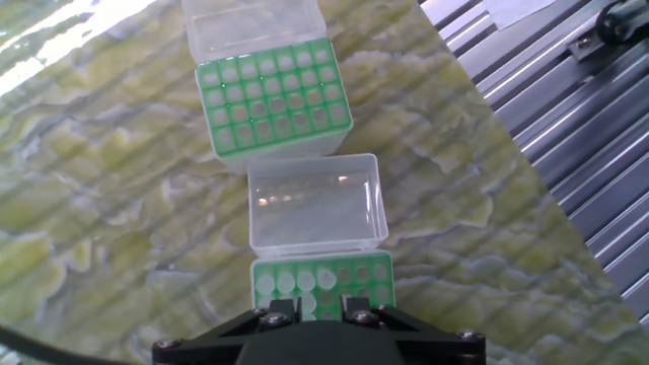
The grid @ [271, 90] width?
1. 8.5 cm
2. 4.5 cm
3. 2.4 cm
1
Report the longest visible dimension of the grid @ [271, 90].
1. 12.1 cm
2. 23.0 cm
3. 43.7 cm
1
